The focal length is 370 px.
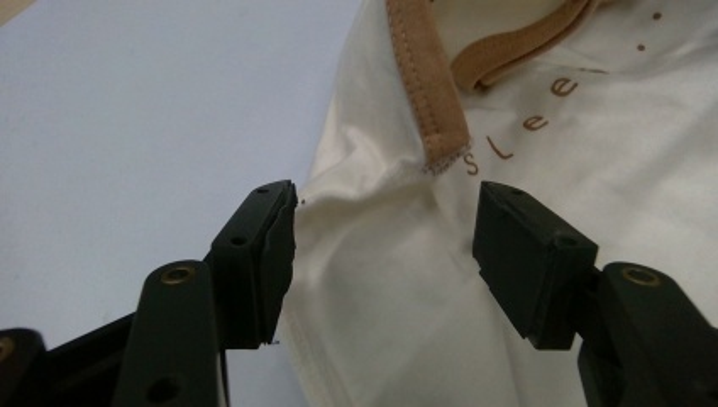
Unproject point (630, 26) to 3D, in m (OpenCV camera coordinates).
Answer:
(0.100, -0.065, 0.134)

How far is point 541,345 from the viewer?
7.1 cm

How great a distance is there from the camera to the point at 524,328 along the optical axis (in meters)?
0.074

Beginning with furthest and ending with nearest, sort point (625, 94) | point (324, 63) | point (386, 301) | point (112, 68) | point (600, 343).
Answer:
point (112, 68)
point (324, 63)
point (625, 94)
point (386, 301)
point (600, 343)

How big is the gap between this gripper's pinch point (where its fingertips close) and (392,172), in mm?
13

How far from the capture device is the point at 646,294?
0.200 feet

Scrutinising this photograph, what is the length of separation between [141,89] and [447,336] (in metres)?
0.180

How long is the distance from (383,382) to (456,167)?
63 millimetres

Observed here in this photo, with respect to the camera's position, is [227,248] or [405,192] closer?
[227,248]

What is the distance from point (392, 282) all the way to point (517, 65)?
0.310 ft

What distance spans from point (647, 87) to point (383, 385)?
130 millimetres

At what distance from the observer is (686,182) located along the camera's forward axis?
0.110 m

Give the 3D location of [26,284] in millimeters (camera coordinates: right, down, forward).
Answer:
(-132, 32, 145)

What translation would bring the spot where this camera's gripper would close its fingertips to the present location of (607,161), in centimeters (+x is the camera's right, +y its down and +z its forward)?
(7.0, -1.5, 0.6)

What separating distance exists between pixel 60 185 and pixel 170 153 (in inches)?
2.16

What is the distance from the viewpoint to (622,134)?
0.393 ft

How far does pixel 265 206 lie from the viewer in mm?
84

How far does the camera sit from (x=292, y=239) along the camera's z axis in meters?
0.089

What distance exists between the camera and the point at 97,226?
0.490 ft

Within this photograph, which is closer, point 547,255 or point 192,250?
point 547,255

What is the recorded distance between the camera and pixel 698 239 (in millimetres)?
103

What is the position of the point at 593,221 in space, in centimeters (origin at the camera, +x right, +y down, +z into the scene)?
(6.4, 0.5, 9.9)

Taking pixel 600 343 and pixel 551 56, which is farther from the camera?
pixel 551 56

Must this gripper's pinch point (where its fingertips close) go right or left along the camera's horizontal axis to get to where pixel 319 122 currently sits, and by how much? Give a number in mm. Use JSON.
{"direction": "left", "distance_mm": 26}

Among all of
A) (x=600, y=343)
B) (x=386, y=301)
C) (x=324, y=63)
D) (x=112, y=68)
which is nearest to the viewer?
(x=600, y=343)

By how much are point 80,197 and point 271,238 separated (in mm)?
130

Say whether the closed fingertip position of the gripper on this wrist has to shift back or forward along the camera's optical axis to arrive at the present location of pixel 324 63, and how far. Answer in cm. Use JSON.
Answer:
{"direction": "forward", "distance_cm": 4.9}
